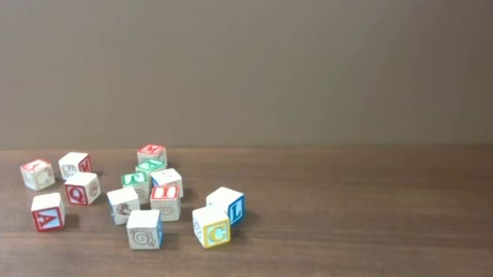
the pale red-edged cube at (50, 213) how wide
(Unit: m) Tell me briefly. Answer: The width of the pale red-edged cube at (50, 213) is 0.033m.
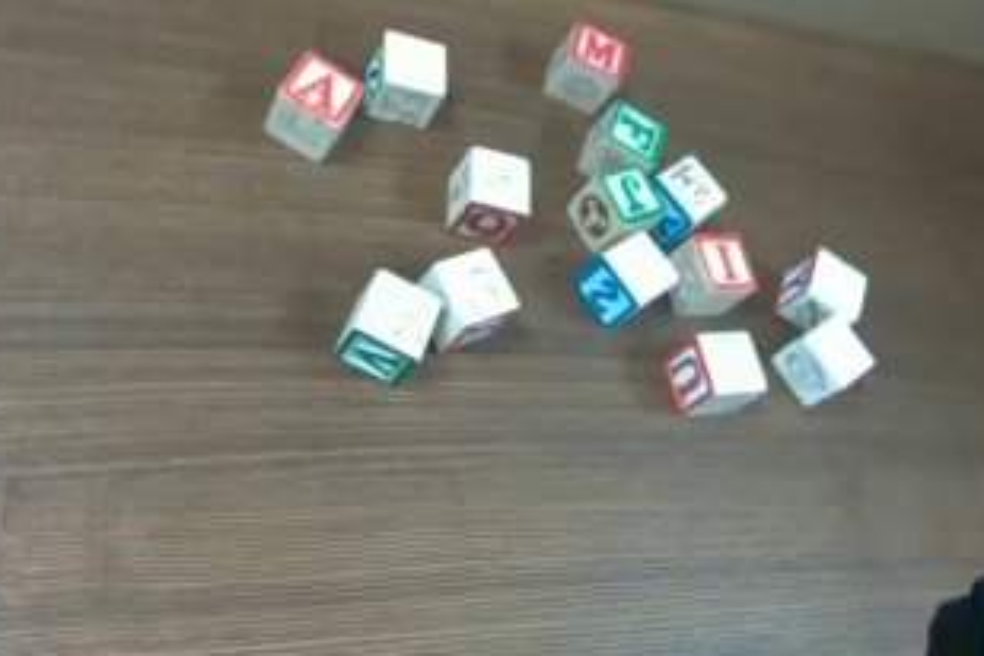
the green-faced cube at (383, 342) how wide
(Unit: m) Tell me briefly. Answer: The width of the green-faced cube at (383, 342) is 0.032m.
